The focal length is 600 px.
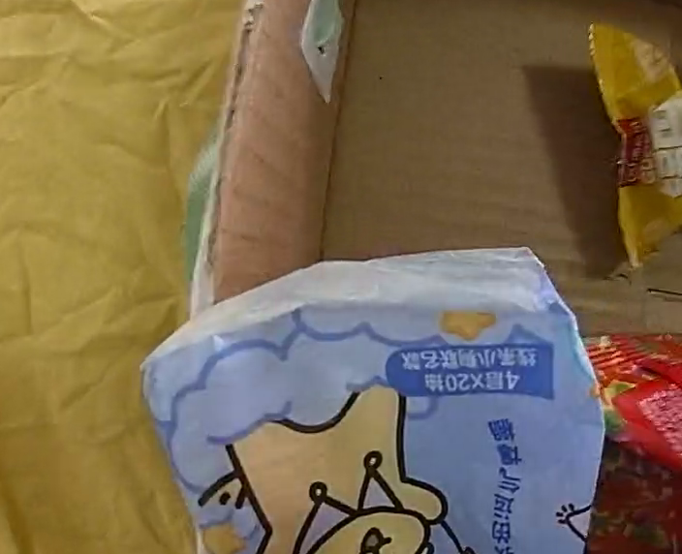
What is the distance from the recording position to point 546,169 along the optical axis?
19.1 centimetres

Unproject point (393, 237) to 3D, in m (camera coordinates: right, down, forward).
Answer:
(0.017, -0.013, 0.193)

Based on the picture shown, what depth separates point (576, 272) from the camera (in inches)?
7.50

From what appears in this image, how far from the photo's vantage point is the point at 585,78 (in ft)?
0.621

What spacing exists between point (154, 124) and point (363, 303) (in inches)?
6.12

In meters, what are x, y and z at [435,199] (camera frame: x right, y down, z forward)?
(0.030, -0.026, 0.193)

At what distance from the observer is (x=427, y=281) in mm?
80

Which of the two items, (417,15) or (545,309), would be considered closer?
(545,309)

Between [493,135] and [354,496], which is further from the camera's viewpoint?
[493,135]

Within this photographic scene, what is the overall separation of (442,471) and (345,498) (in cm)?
1.4

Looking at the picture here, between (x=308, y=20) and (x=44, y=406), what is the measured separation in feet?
0.535

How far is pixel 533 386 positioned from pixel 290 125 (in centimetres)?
8.2

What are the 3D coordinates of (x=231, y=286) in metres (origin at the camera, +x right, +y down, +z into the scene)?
(-0.020, 0.001, 0.106)

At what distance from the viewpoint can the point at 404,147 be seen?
19.3 cm

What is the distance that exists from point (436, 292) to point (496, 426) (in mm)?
20

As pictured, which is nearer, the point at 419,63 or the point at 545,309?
the point at 545,309

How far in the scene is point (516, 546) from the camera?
0.252 feet

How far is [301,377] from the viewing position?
0.255 feet

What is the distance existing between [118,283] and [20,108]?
0.277ft

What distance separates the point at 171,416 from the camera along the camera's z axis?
77 mm

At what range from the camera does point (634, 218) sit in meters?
0.170
